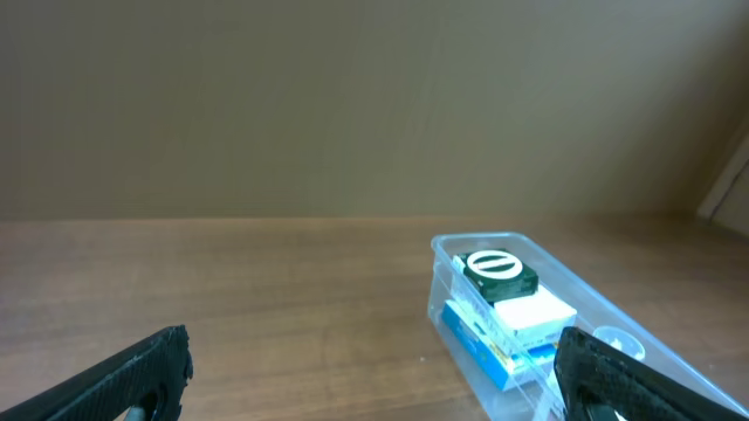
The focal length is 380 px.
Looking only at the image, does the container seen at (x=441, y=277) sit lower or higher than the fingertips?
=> The container seen at (x=441, y=277) is higher in the image.
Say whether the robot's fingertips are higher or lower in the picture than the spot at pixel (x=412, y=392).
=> The robot's fingertips are higher in the picture.
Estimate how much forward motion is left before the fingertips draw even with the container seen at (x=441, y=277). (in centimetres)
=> It's 27.5 centimeters.
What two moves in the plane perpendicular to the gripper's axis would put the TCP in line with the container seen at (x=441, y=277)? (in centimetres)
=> You'd move 7.3 centimeters right and 17.9 centimeters down.
